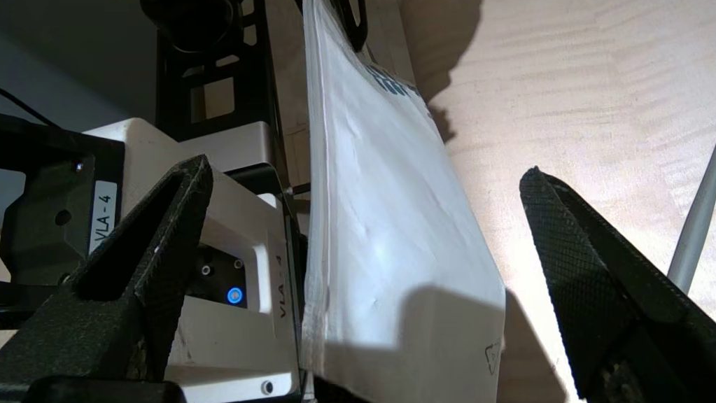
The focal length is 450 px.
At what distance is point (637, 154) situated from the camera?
29.3 centimetres

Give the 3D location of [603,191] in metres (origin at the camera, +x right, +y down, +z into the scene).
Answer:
(0.153, -0.007, 0.292)

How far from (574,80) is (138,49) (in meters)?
0.969

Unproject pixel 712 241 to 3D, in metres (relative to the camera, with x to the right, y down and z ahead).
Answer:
(0.200, 0.022, 0.268)

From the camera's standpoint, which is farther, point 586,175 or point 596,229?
point 586,175

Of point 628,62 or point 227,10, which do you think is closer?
point 628,62

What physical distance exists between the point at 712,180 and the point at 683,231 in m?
0.035

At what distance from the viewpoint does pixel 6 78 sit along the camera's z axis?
856mm

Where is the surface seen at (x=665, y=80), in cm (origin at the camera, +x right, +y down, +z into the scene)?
(19.8, -7.8, 30.2)

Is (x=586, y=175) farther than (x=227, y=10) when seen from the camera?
No

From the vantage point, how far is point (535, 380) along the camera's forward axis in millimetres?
272

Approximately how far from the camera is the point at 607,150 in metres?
0.299

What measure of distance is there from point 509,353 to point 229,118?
0.382m

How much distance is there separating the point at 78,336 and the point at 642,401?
0.089 m

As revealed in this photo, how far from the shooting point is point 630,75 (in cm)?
30.9

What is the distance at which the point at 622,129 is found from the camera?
300 mm

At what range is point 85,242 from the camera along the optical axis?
0.208m

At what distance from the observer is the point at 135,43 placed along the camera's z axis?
3.198 feet

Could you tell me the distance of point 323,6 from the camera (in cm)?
18.6

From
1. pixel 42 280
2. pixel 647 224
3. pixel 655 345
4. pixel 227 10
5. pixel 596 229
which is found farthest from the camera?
pixel 227 10

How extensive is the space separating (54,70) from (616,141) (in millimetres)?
1009

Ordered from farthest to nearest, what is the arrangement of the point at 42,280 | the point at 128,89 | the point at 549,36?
1. the point at 128,89
2. the point at 549,36
3. the point at 42,280

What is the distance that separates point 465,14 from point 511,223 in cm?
17.4
